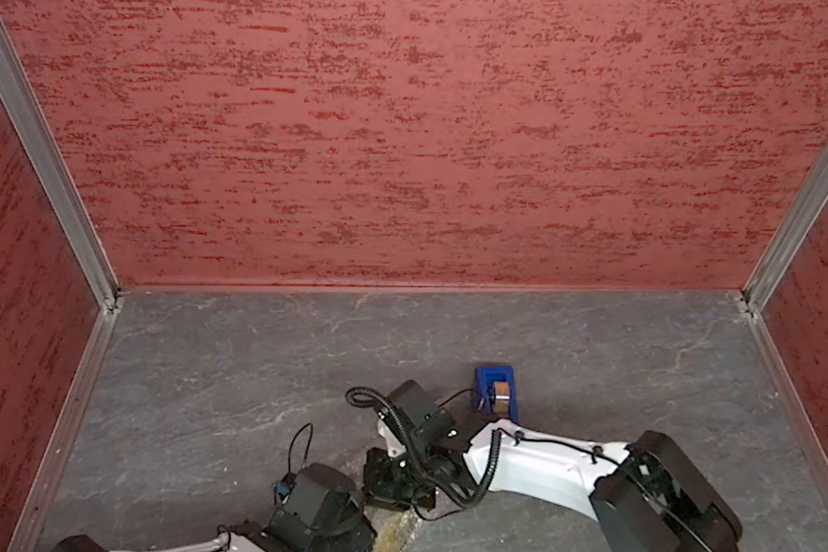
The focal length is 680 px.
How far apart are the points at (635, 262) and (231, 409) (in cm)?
74.6
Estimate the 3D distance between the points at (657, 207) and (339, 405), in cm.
61.3
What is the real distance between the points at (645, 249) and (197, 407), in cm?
80.7
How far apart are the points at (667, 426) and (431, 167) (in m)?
0.541
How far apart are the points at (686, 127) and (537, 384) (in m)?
0.448
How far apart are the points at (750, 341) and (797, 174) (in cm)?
28.5
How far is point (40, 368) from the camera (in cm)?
106.3
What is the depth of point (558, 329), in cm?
118.7
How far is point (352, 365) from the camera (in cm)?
113.0
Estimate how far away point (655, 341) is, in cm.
117.1
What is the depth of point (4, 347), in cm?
95.5
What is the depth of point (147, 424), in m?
1.053
